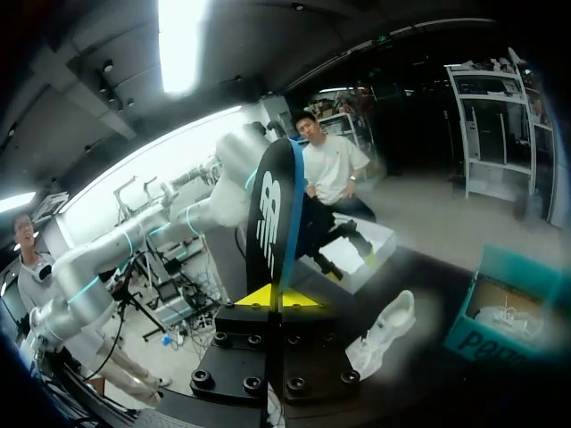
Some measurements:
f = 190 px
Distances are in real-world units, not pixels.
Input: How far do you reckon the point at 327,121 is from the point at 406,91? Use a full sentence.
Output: The segment joining the point at 327,121 and the point at 406,91 has a length of 2.07 metres.
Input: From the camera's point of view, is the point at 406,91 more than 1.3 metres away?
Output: yes
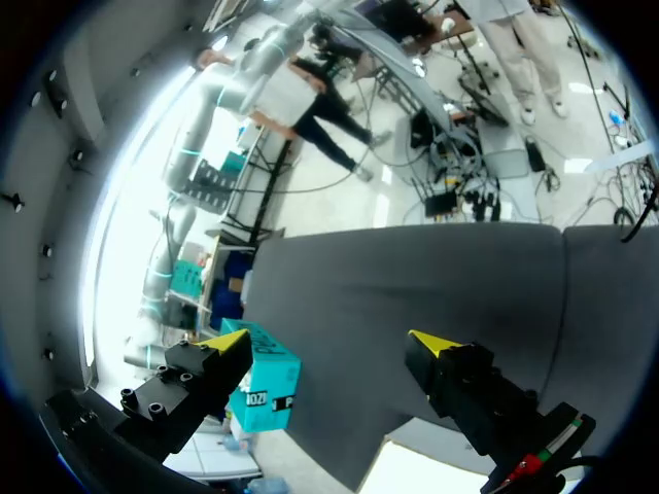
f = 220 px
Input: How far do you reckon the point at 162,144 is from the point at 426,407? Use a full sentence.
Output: The segment joining the point at 162,144 and the point at 426,407 has a length of 3.82 metres.
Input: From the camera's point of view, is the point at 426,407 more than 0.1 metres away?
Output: yes
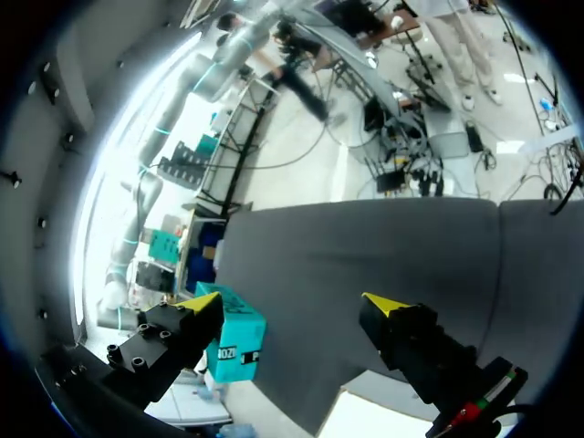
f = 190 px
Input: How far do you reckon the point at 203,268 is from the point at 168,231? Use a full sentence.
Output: The segment joining the point at 203,268 and the point at 168,231 has a length of 0.86 metres.
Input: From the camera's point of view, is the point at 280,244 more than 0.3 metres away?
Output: yes
